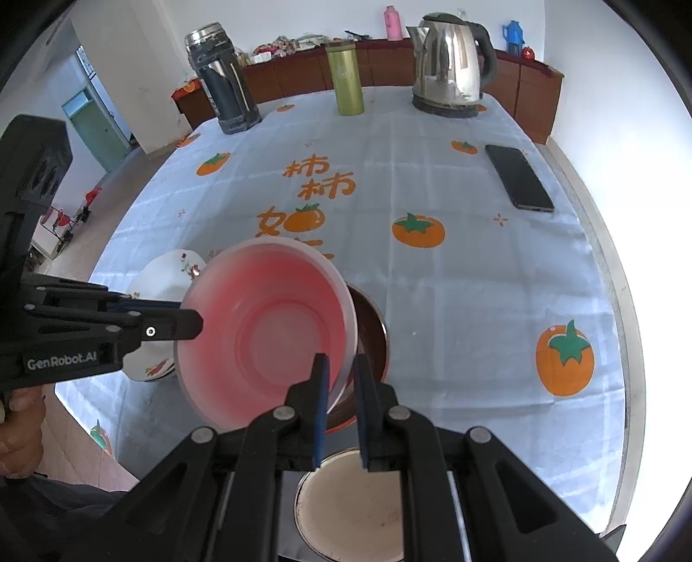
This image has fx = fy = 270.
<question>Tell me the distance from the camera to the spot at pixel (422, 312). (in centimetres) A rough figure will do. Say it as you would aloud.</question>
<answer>Twenty-five centimetres</answer>
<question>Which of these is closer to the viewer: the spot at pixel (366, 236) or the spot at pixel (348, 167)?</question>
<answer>The spot at pixel (366, 236)</answer>
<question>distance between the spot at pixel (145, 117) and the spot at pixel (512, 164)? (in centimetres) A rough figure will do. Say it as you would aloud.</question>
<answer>Four hundred twenty-four centimetres</answer>
